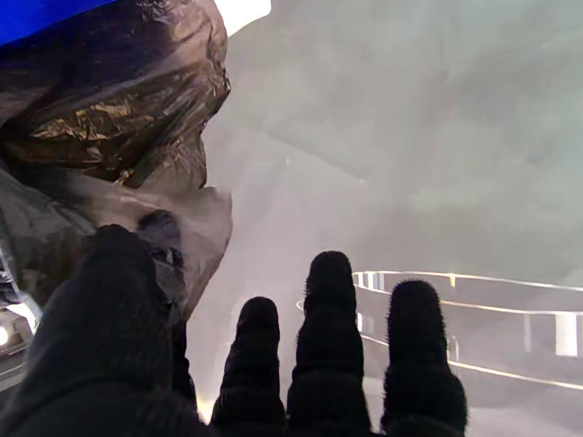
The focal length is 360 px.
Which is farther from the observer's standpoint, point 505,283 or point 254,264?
point 254,264

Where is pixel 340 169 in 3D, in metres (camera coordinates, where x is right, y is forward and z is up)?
(0.075, 0.597, 0.077)

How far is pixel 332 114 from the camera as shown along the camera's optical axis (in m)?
0.583

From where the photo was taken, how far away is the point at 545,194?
0.442 m

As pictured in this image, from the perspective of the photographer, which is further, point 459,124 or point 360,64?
point 360,64

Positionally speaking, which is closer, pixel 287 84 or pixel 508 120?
pixel 508 120

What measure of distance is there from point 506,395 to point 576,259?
7.41 inches

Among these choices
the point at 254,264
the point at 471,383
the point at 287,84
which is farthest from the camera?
the point at 254,264

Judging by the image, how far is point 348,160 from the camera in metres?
0.587

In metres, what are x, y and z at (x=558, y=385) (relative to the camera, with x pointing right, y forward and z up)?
(0.304, 0.445, -0.193)

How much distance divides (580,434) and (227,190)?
24.44 inches

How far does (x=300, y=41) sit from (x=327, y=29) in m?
0.045

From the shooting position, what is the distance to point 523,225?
45.6cm

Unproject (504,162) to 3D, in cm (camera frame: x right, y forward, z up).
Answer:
(24.6, 46.3, 6.5)

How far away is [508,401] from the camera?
0.477 m

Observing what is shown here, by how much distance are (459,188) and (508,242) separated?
0.280ft

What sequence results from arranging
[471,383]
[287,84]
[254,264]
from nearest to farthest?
[471,383]
[287,84]
[254,264]

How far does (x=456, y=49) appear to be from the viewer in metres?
0.479

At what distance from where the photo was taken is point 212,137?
0.719 meters

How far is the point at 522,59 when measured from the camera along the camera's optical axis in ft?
1.451

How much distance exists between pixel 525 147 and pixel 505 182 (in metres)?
0.043

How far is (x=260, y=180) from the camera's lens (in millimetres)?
682

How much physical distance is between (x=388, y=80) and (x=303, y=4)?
178mm
